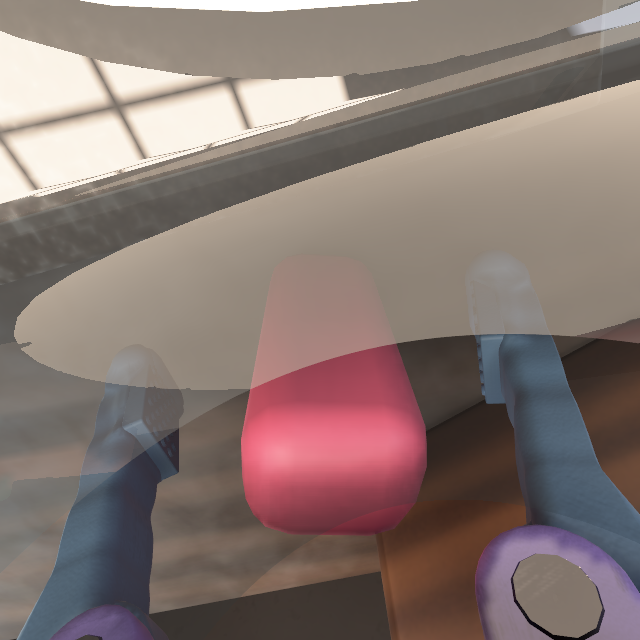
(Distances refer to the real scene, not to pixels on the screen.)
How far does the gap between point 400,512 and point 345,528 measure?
0.034 feet

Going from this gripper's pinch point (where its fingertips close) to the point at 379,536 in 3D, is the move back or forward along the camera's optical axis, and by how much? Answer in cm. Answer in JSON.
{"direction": "forward", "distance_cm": 2.6}

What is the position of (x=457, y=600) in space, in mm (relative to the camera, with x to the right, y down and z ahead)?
(43, 88, 127)

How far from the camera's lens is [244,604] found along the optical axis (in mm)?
1589

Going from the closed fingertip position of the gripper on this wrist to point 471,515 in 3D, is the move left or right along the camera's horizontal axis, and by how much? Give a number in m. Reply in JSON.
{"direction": "right", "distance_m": 0.056}

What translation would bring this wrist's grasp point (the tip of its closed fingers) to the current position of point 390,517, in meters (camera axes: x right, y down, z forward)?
(0.015, 0.031, -0.064)

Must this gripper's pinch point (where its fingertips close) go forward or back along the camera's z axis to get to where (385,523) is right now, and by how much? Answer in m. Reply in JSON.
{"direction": "back", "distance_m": 0.063}

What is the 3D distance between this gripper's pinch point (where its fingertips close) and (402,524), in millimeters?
85

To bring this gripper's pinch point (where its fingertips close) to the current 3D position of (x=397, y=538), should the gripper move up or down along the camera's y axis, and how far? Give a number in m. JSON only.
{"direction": "down", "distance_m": 0.079}

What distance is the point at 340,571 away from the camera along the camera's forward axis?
9.56 inches

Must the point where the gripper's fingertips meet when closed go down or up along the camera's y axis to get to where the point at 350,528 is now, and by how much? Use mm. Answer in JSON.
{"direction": "down", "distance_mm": 33}

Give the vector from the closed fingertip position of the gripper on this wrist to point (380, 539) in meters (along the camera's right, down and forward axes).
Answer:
(0.026, 0.083, 0.024)

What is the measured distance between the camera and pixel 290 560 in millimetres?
235

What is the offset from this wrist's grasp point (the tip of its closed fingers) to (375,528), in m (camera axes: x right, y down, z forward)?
(0.013, 0.033, -0.062)

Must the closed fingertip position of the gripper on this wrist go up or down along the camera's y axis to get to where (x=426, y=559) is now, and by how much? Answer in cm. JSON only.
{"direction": "down", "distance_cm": 8.0}

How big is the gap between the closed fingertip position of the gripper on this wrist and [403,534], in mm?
87

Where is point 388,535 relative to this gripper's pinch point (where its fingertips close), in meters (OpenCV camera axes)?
(0.029, 0.080, 0.022)

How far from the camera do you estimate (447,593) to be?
0.426ft
